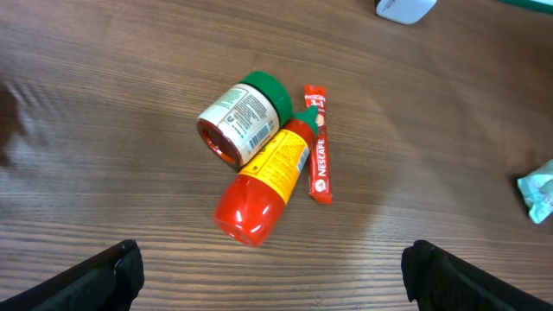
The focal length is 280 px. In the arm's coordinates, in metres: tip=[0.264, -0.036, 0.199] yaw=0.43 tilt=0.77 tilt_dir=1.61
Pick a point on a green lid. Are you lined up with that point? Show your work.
Green lid: at (257, 79)
Where the gripper would land, going straight down: (204, 234)
Offset right in the image: about 0.036 m
Offset up in the image: about 0.153 m
Image right, in the arm's axes = (cos(yaw), sin(yaw)) = (cos(0.43), sin(0.43)) = (0.909, 0.417)
Image up, in the arm's axes = (-sin(yaw), cos(yaw)) = (-0.417, 0.909)
Move = offset right * image right + offset up * image up = 0.036 * (0.909, 0.417) + 0.153 * (-0.417, 0.909) = (-0.031, 0.154) m
Target = tip + move = (0.264, -0.036) + (-0.031, 0.154) = (0.233, 0.118) m
Length of the move = sqrt((-0.031)^2 + 0.154^2) = 0.157 m
Lined up (within 0.02 m)? 0.157 >= 0.02, so no
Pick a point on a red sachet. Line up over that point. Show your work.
Red sachet: at (315, 92)
Where the gripper would land, going straight down: (204, 234)
Offset right in the image: about 0.130 m
Offset up in the image: about 0.180 m
Image right, in the arm's axes = (cos(yaw), sin(yaw)) = (cos(0.43), sin(0.43)) = (0.909, 0.417)
Image up, in the arm's axes = (-sin(yaw), cos(yaw)) = (-0.417, 0.909)
Move = offset right * image right + offset up * image up = 0.130 * (0.909, 0.417) + 0.180 * (-0.417, 0.909) = (0.043, 0.218) m
Target = tip + move = (0.264, -0.036) + (0.043, 0.218) = (0.307, 0.182) m
Length of the move = sqrt(0.043^2 + 0.218^2) = 0.222 m
Lined up before moving (within 0.02 m)? 0.222 >= 0.02, so no
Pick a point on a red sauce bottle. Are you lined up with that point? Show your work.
Red sauce bottle: at (256, 197)
Where the gripper would land, going straight down: (204, 234)
Offset right in the image: about 0.038 m
Offset up in the image: about 0.035 m
Image right, in the arm's axes = (cos(yaw), sin(yaw)) = (cos(0.43), sin(0.43)) = (0.909, 0.417)
Image up, in the arm's axes = (-sin(yaw), cos(yaw)) = (-0.417, 0.909)
Move = offset right * image right + offset up * image up = 0.038 * (0.909, 0.417) + 0.035 * (-0.417, 0.909) = (0.020, 0.048) m
Target = tip + move = (0.264, -0.036) + (0.020, 0.048) = (0.284, 0.012) m
Length of the move = sqrt(0.020^2 + 0.048^2) = 0.052 m
Lined up (within 0.02 m)? 0.052 >= 0.02, so no
